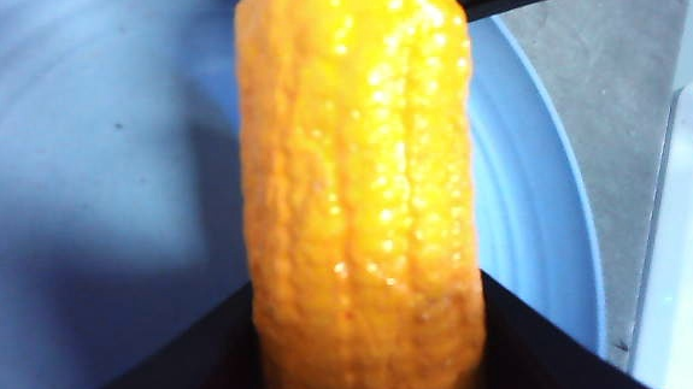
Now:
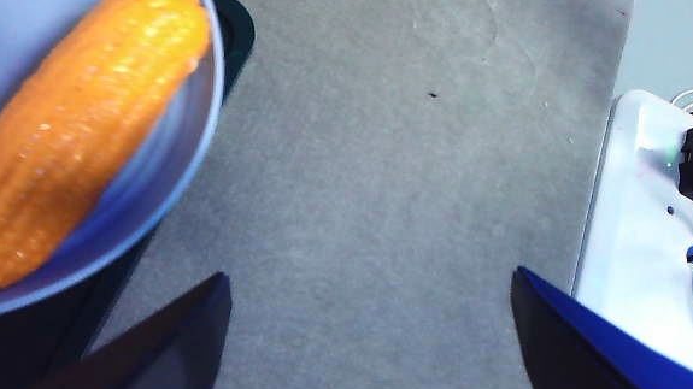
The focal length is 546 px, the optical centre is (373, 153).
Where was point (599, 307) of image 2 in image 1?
[669, 320]
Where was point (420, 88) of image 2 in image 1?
hidden
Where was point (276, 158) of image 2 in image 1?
hidden
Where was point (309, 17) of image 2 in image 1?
out of view
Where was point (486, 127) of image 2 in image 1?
hidden
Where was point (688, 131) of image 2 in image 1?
out of view
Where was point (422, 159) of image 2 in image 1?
hidden
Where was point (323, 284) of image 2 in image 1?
hidden
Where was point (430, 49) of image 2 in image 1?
hidden
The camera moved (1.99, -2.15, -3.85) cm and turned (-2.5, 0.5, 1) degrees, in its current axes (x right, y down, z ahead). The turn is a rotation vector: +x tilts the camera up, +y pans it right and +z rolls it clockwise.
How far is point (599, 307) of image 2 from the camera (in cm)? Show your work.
Match in image 1: (669, 320)
Lens distortion: small
With the camera's turn undone = (669, 320) rotated by (2.5, -0.5, -1) degrees = (662, 289)
Disparity in x = 662 - 599 = 63 px
Pixels from centre = 662 - 373 = 289 px
Depth = (focal length * move right - pixels from centre * move ahead) / disparity = (546 * 1.99 - 289 * (-3.85)) / 63 = (1086.54 - (-1112.65)) / 63 = 2199.19 / 63 = 34.9 cm
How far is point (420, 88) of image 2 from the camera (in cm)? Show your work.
Match in image 1: hidden, so can't triangulate
Depth: about 35.3 cm
